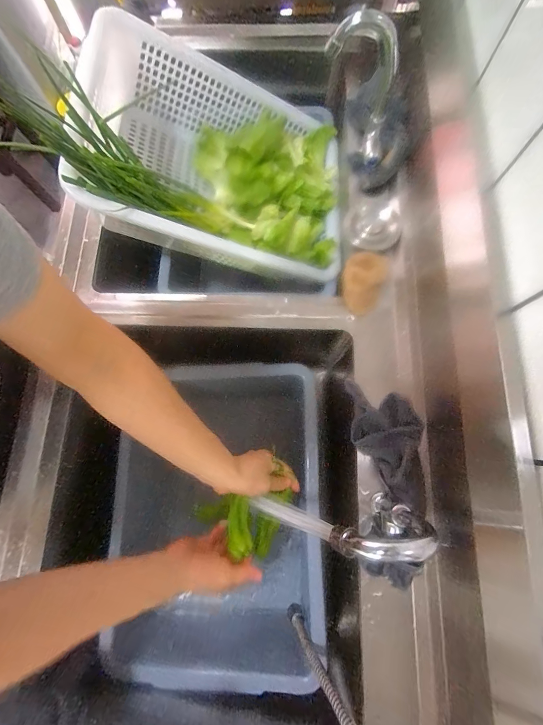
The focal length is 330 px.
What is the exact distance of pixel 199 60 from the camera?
21.70 inches

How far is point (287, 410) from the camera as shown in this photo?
54.5 cm

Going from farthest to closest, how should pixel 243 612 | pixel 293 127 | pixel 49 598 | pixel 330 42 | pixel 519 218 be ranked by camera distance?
pixel 293 127 > pixel 243 612 > pixel 330 42 > pixel 519 218 > pixel 49 598

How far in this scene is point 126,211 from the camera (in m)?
0.429

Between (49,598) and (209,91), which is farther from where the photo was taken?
(209,91)

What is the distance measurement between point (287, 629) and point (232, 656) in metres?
0.088

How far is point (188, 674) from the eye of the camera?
468 millimetres

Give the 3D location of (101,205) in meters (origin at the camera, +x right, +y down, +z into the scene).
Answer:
(-0.218, -0.202, 0.417)

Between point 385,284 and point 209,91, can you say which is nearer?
point 385,284

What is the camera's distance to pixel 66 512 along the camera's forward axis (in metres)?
0.439

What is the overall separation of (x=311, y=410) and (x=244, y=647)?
36.6 centimetres

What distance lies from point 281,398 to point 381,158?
0.412 meters

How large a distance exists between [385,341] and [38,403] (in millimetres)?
502

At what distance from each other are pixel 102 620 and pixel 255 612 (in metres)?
0.311

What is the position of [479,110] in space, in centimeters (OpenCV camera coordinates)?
(28.5, -34.5, 44.3)

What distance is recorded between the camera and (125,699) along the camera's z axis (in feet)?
1.457

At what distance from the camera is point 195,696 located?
17.79 inches

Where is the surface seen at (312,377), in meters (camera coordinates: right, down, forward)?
(0.066, 0.023, 0.525)

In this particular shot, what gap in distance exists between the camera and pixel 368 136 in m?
0.500

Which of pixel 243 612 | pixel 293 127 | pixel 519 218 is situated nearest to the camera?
pixel 519 218

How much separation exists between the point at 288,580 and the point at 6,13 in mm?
2037

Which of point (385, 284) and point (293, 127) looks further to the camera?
point (293, 127)

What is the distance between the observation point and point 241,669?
1.514ft
